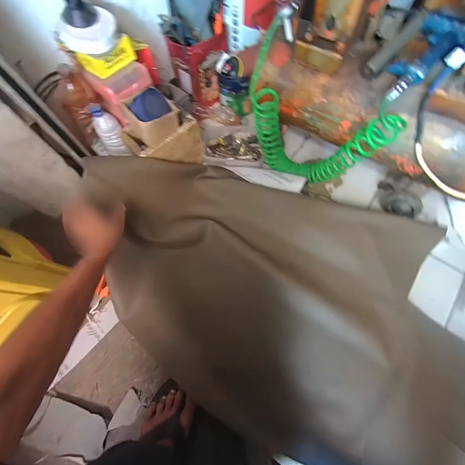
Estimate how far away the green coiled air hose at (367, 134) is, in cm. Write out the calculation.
Endpoints: (263, 35), (392, 142)
Real size ≈ 44.3 cm
Size in the image = √((392 - 263)² + (142 - 35)²) = 168 px
Focal length ≈ 220 px
Depth = focal length · real size / size in the image = 220 · 44.3 / 168 = 58.0 cm
